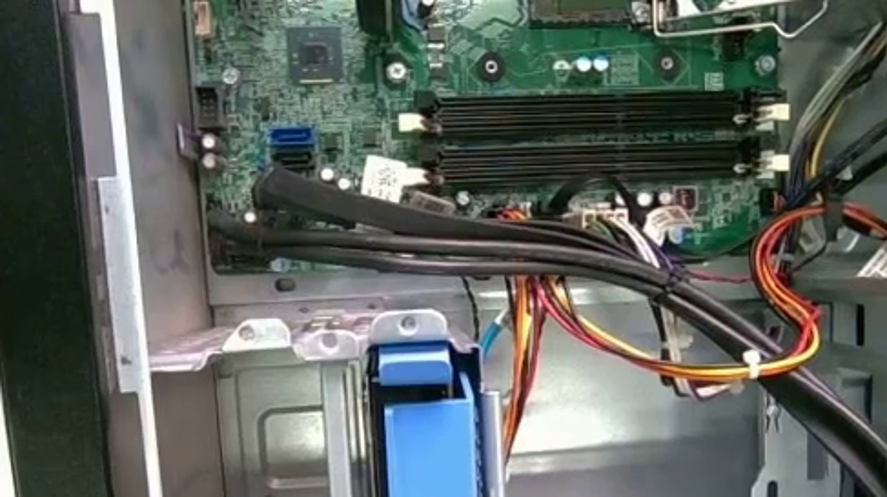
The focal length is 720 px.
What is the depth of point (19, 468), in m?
0.144
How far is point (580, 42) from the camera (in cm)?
29.9
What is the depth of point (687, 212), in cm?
30.6
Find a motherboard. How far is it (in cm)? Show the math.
Pixel: (467, 50)
Endpoints: (193, 39), (768, 91)
Apparent span = sqrt((768 - 193)^2 + (91 - 39)^2) = 577 px
Physical span ≈ 23.6 cm
Distance = focal length * physical span / apparent span = 720 * 23.6 / 577 = 29.4 cm
